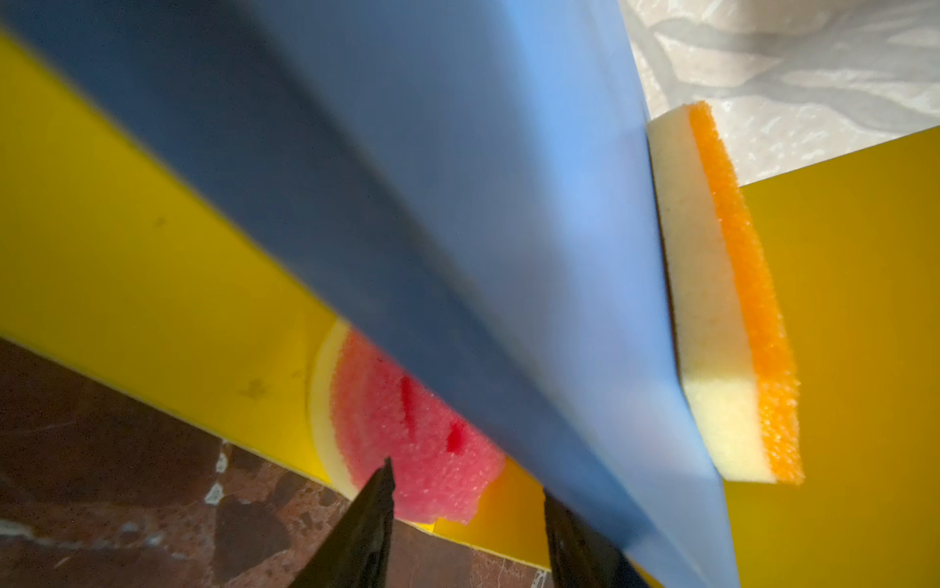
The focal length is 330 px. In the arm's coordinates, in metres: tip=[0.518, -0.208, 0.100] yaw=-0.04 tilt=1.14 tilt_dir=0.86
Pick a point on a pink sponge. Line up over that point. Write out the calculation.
Pink sponge: at (393, 419)
Where the gripper would land: (342, 466)
Offset right in the image ≈ 0.007 m
Offset up in the image ≈ 0.015 m
Image right, in the arm's axes = (cos(yaw), sin(yaw)) = (cos(-0.04), sin(-0.04)) = (0.999, -0.040)
Image up, in the arm's axes = (-sin(yaw), cos(yaw)) = (0.040, 0.999)
Move = offset right · image right + offset up · image up = 0.007 · (0.999, -0.040) + 0.015 · (0.040, 0.999) = (0.008, 0.015) m
Goal = tip + move = (0.518, -0.208) + (0.008, 0.015) = (0.526, -0.193) m
Distance to move = √(0.008² + 0.015²) = 0.017 m
Lined up before moving (within 0.02 m)? 0.017 < 0.02, so yes
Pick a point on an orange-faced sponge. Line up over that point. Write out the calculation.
Orange-faced sponge: at (736, 356)
Where the gripper would land: (342, 466)
Offset right in the image ≈ 0.020 m
Offset up in the image ≈ 0.030 m
Image right, in the arm's axes = (cos(yaw), sin(yaw)) = (cos(-0.04), sin(-0.04)) = (0.999, -0.040)
Image up, in the arm's axes = (-sin(yaw), cos(yaw)) = (0.040, 0.999)
Move = offset right · image right + offset up · image up = 0.020 · (0.999, -0.040) + 0.030 · (0.040, 0.999) = (0.021, 0.029) m
Goal = tip + move = (0.518, -0.208) + (0.021, 0.029) = (0.539, -0.179) m
Distance to move = √(0.021² + 0.029²) = 0.036 m
Lined up before moving (within 0.02 m)? 0.036 ≥ 0.02, so no
